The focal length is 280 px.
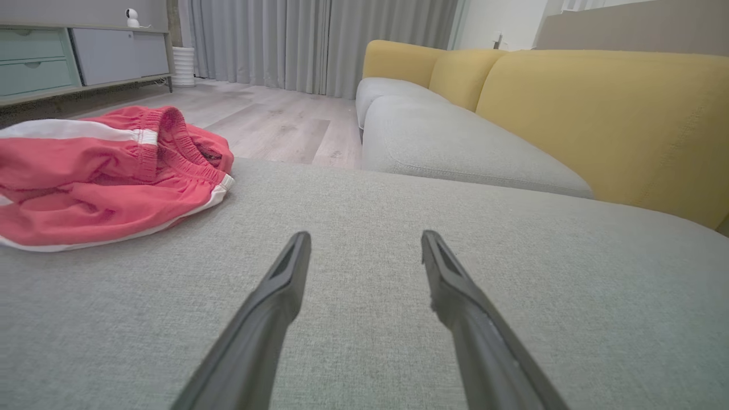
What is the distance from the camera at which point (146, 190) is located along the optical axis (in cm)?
24.6

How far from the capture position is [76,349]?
15.4 cm

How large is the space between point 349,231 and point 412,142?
0.51 metres

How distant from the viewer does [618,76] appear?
0.72 metres

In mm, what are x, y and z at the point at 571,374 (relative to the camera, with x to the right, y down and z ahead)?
(138, 105, 179)

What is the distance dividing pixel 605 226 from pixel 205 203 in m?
0.49

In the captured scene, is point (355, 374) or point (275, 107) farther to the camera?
point (275, 107)

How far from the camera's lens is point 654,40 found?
35.98 inches

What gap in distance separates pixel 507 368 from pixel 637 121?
0.91m

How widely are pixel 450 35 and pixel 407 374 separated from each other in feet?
12.76

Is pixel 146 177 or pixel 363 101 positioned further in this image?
pixel 363 101

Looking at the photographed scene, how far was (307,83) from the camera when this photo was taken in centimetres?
342.5

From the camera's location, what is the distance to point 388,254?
0.25 meters

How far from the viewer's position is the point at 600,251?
0.999 ft

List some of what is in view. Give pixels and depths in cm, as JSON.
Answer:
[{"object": "garment", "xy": [102, 177], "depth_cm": 25.6}]

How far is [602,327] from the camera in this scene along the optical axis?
0.21 m

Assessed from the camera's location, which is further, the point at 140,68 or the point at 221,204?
the point at 140,68

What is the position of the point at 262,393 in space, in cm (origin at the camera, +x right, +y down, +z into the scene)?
(-2.3, 4.0, 6.2)
